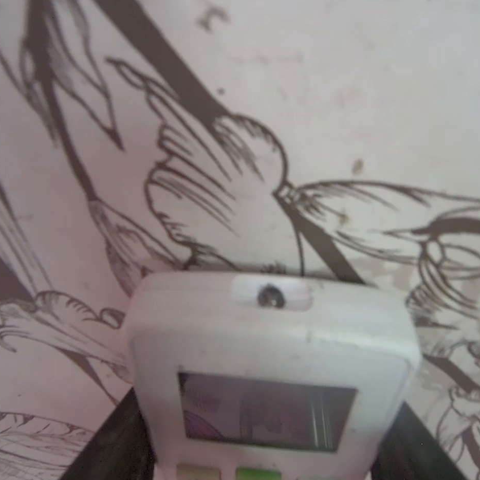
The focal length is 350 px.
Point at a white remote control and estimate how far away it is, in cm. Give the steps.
Location: (275, 364)
Opposite edges: (136, 393), (405, 393)
Size in pixels = 405 - 136 = 269 px
True size ≈ 5.4 cm
Depth = focal length · true size / size in pixels = 350 · 5.4 / 269 = 7.0 cm
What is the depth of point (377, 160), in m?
0.059
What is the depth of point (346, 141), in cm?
5.8
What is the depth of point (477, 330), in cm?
7.9
